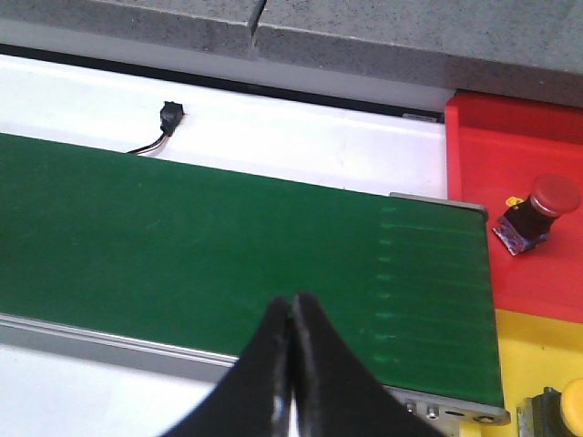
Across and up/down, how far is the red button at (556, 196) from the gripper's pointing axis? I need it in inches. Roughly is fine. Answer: right 8 inches, down 2 inches
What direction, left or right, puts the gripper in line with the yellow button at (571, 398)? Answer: right
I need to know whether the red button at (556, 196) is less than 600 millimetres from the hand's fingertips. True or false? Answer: true
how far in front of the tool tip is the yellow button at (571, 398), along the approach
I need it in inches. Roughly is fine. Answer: about 5 inches
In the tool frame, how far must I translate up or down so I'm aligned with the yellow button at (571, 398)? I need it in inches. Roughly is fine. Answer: down 5 inches
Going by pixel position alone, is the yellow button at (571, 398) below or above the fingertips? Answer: below
